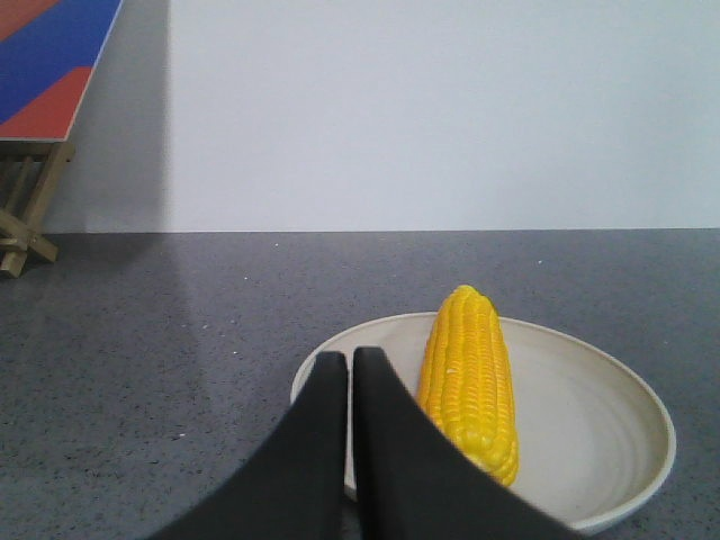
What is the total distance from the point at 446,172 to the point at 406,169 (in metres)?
0.048

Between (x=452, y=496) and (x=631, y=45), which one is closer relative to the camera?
(x=452, y=496)

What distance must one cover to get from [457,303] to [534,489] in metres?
0.123

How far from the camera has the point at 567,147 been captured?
0.658 m

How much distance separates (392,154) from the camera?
665mm

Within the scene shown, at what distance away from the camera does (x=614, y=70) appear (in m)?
0.630

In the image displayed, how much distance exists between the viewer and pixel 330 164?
66.9cm

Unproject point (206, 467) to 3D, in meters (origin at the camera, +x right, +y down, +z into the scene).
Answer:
(-0.070, 0.115, 0.291)

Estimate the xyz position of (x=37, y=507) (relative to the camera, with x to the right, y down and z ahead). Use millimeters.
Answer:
(-144, 124, 266)

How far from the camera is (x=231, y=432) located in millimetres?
318

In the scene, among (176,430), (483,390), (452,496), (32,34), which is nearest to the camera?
(452,496)

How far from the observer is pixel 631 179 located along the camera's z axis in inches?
26.37

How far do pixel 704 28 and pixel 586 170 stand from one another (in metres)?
0.193

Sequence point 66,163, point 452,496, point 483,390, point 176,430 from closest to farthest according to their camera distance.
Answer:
1. point 452,496
2. point 483,390
3. point 176,430
4. point 66,163

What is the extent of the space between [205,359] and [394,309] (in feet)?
0.532

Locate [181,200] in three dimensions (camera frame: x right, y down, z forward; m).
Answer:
(-0.197, -0.055, 0.687)

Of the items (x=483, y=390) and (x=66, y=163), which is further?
(x=66, y=163)

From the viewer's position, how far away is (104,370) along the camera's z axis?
383 mm

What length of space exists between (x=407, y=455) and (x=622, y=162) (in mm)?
684

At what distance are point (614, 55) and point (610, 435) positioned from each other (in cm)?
48.2

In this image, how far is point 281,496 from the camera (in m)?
0.065

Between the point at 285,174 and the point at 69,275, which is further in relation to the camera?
the point at 285,174

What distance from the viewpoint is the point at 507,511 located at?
6.1 cm
